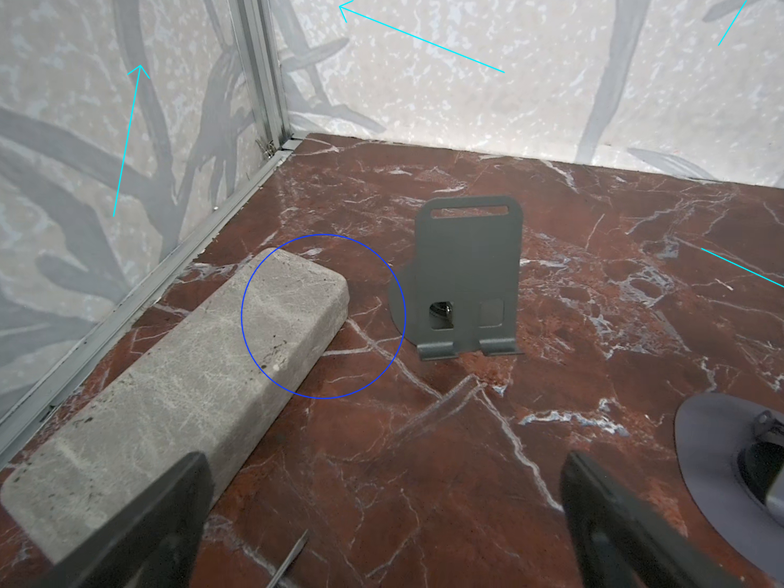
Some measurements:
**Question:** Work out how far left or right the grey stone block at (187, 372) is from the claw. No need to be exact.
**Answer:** left 9 centimetres

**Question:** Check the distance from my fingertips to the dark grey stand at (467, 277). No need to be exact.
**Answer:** about 12 centimetres

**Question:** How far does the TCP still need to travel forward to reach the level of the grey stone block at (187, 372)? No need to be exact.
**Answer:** about 7 centimetres

